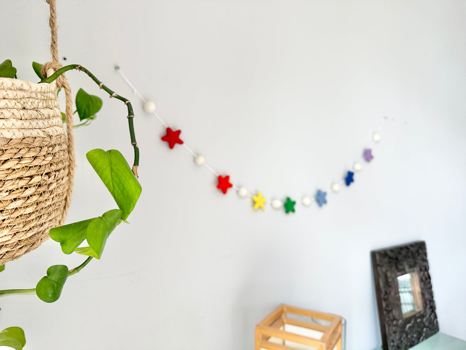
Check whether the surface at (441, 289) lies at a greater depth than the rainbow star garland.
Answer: Yes.
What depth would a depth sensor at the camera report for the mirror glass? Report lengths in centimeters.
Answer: Around 170 centimeters.
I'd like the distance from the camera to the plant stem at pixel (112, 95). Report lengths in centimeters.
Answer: Around 73 centimeters.
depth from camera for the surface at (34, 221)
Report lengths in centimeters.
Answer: Around 65 centimeters.
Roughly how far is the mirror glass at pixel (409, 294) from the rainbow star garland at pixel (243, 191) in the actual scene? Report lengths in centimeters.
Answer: Around 82 centimeters.
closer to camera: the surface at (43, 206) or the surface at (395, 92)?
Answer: The surface at (43, 206).
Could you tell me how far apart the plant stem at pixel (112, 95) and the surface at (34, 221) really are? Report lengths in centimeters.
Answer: Around 21 centimeters.
